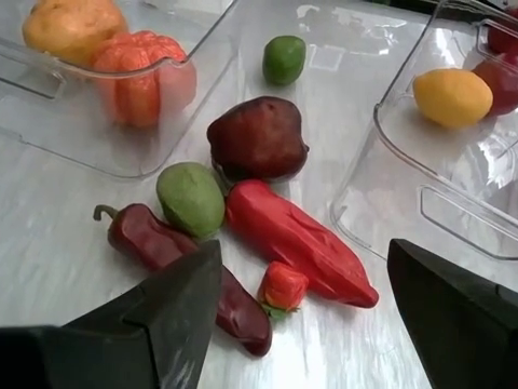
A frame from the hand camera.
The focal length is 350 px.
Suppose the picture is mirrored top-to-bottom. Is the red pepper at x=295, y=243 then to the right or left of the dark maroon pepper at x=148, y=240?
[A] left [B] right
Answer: B
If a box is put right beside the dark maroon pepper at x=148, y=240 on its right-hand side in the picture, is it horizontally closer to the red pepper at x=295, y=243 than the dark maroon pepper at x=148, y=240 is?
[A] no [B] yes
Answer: B
